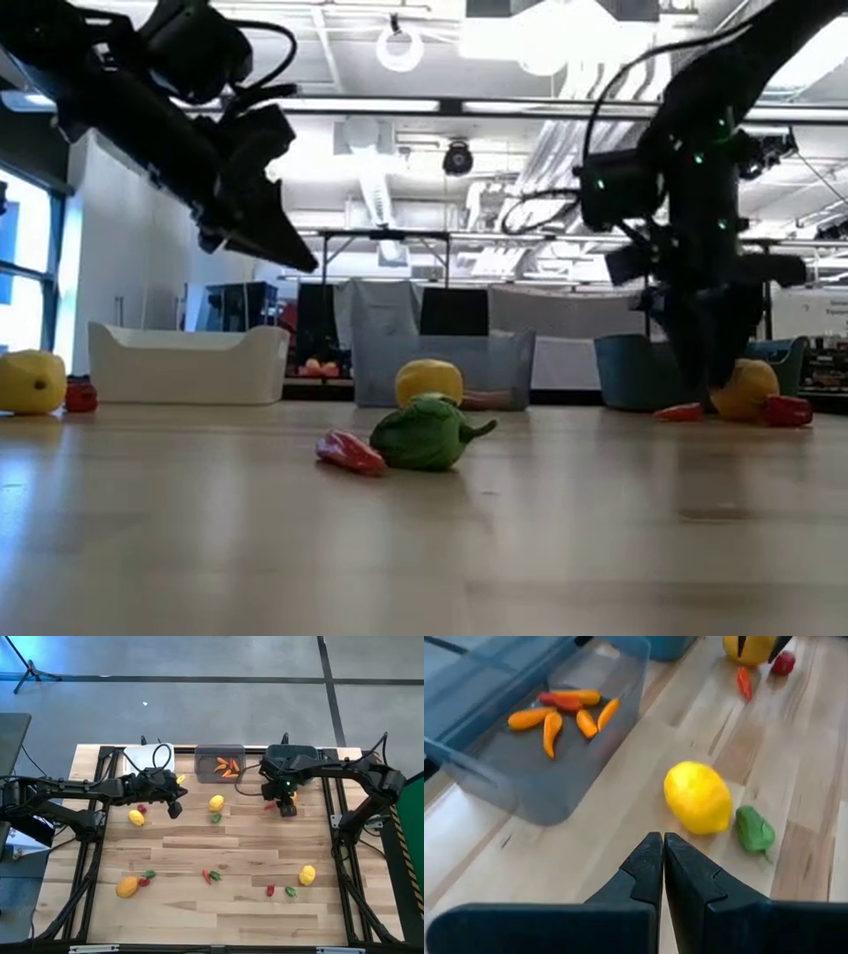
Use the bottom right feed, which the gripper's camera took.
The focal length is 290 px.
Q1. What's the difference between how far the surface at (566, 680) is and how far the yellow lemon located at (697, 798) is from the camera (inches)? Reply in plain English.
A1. Roughly 5.7 inches.

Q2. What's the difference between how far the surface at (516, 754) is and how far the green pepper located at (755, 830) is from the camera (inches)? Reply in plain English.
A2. Roughly 2.2 inches.

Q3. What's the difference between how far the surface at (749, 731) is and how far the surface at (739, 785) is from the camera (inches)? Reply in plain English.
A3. Roughly 1.7 inches.

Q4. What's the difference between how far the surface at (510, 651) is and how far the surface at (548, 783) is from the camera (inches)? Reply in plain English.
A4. Roughly 3.7 inches.

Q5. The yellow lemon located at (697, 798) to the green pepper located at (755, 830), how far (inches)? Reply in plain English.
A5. Straight line: 2.3 inches.

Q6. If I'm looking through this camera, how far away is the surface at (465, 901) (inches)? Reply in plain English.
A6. The surface at (465, 901) sits about 8.3 inches away.

